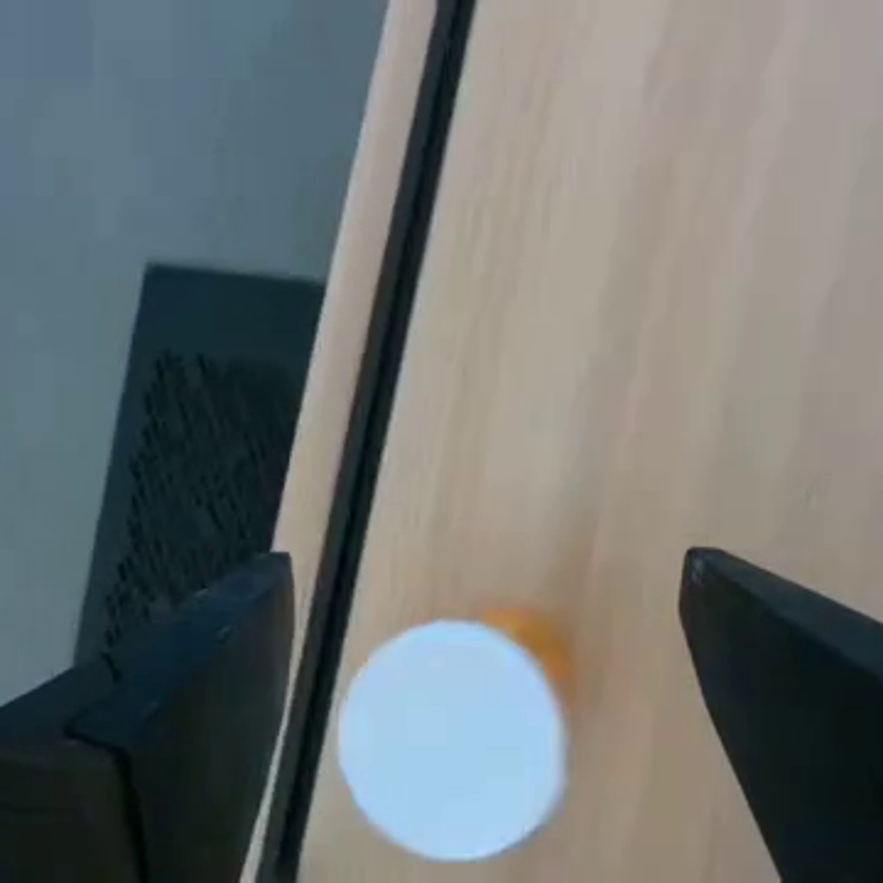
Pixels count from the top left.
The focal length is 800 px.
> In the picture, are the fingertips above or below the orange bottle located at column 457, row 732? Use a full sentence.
The fingertips appear above the orange bottle located at column 457, row 732 in the picture.
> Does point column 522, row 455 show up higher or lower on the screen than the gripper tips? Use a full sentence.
Point column 522, row 455 is higher in the picture.
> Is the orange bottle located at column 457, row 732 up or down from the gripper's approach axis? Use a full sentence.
In the tool frame, the vertical direction toward the orange bottle located at column 457, row 732 is down.
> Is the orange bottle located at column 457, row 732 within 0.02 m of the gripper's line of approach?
no
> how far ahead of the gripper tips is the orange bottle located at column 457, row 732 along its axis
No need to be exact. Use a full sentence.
Projected onto the approach axis, the distance from the fingertips to the orange bottle located at column 457, row 732 comes to 3 cm.
